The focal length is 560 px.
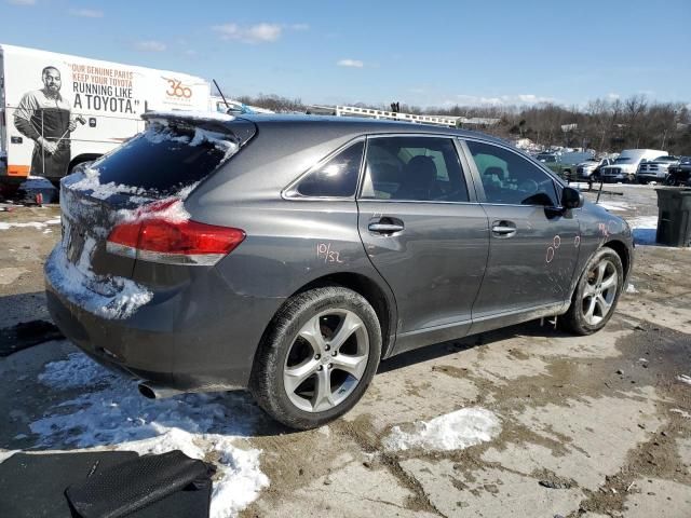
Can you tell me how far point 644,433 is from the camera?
3.39 metres

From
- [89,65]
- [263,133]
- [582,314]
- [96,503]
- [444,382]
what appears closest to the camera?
[96,503]

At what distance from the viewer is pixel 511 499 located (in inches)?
105

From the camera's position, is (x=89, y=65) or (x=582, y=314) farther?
(x=89, y=65)

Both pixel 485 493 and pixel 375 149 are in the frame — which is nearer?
pixel 485 493

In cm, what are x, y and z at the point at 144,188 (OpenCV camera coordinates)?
(-100, -35, 276)

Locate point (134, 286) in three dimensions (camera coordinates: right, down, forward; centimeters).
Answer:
(-99, 13, 261)

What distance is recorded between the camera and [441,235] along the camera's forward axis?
3449mm

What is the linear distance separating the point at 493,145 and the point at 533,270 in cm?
97

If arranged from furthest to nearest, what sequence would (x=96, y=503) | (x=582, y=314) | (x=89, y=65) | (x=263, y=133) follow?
(x=89, y=65) → (x=582, y=314) → (x=263, y=133) → (x=96, y=503)

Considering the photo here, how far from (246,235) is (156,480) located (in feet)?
3.85

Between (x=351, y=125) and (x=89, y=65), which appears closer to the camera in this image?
(x=351, y=125)

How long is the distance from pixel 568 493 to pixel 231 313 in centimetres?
187

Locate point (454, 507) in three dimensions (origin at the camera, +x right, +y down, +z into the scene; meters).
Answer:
(0.50, 1.15, 2.58)

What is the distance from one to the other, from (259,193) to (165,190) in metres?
0.45

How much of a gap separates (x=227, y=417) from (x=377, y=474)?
36.9 inches

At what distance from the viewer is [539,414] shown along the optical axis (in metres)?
3.51

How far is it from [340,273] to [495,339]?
2275 millimetres

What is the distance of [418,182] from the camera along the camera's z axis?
3.52 meters

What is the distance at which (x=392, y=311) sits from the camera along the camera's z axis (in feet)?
10.9

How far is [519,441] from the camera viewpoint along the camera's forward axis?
3.18m

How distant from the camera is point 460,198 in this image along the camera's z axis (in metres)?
3.70

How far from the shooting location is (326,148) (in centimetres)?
310
